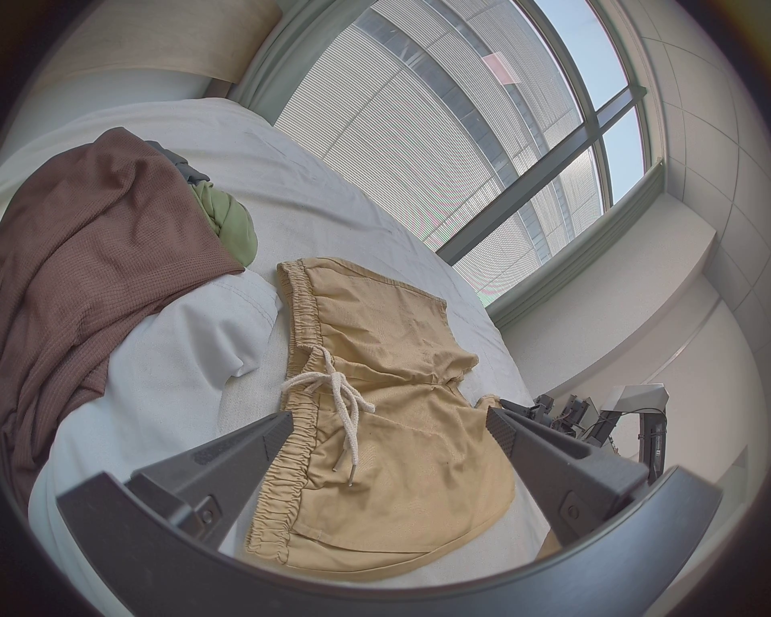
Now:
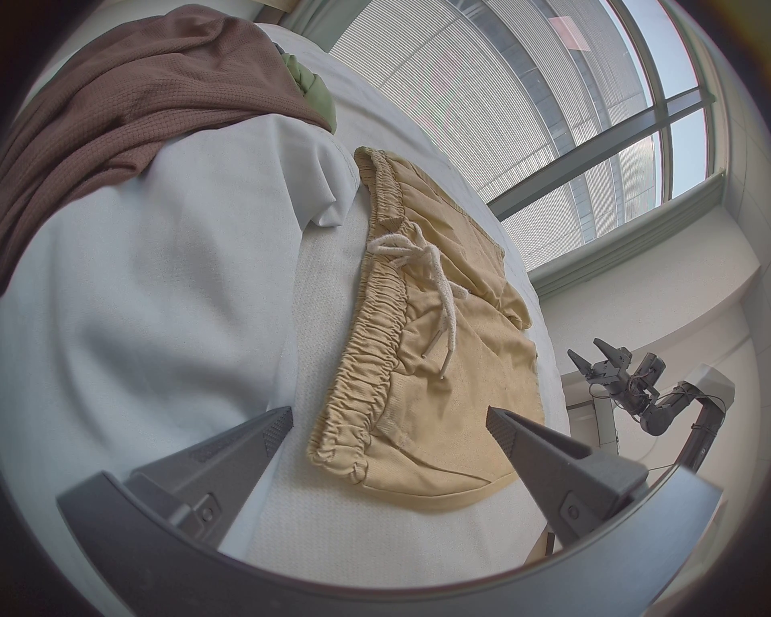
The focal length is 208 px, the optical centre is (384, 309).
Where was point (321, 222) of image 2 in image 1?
[239, 374]
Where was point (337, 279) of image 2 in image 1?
[258, 417]
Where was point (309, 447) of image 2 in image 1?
[245, 541]
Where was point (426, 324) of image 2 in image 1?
[333, 444]
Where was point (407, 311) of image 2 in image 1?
[317, 435]
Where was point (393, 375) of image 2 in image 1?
[303, 491]
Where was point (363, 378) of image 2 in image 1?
[278, 498]
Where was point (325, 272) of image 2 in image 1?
[248, 413]
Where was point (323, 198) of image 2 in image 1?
[231, 368]
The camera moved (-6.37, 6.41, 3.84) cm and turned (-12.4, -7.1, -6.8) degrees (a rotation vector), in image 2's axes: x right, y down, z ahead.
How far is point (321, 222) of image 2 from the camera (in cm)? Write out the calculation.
Match in image 1: (239, 374)
Lens distortion: too large to triangulate
Depth by eye ≈ 13.0 cm
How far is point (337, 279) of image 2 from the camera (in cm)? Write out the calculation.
Match in image 1: (258, 417)
Lens distortion: too large to triangulate
Depth by eye ≈ 13.7 cm
